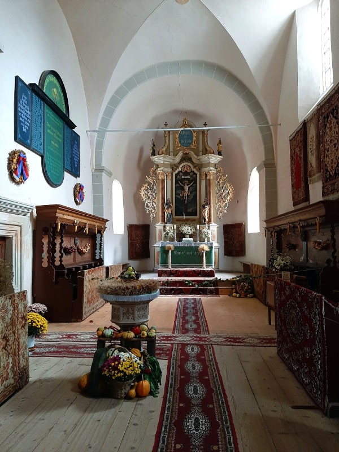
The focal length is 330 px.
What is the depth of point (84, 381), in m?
3.420
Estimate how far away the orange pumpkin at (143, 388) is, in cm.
331.2
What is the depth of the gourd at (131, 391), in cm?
327.9
